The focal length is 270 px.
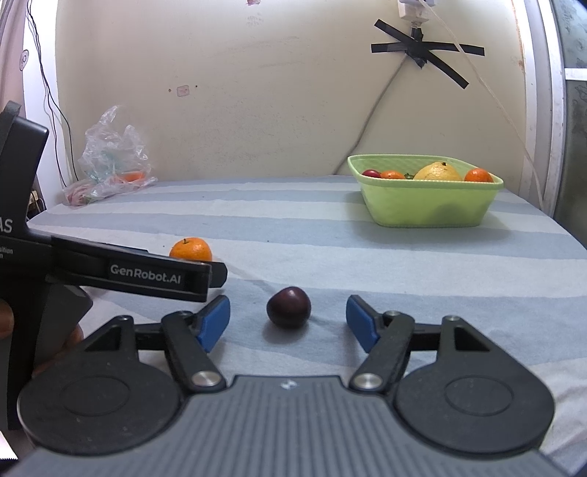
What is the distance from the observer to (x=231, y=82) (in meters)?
0.500

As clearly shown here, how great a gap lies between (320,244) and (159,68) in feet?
1.944

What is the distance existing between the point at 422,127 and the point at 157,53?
0.620 meters

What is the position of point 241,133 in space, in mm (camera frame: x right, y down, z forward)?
(-100, -221, 548)

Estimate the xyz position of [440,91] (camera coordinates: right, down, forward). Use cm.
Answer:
(28.5, -27.3, 40.5)

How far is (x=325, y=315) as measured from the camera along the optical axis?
167 mm

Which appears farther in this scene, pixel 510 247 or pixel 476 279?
pixel 510 247

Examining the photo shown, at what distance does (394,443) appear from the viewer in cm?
3.7

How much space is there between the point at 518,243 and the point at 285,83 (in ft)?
1.561

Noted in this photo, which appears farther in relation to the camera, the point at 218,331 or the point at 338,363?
the point at 338,363

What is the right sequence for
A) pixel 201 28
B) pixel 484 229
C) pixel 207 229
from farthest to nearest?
1. pixel 201 28
2. pixel 207 229
3. pixel 484 229

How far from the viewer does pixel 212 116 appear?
0.544m

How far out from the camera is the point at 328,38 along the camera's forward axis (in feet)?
1.358

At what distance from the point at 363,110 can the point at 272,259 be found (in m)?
0.380

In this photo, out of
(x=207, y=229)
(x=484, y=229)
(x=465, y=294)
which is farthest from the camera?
(x=207, y=229)

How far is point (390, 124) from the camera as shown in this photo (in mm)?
464

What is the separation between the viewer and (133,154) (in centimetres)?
58.6

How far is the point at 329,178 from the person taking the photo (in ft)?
1.614

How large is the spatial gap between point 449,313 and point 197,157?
59.7 centimetres

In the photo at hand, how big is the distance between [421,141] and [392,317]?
0.478 metres

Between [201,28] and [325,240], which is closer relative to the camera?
[325,240]

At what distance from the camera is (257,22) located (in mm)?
425

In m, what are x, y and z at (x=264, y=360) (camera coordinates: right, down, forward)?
(-0.013, 0.067, 0.139)
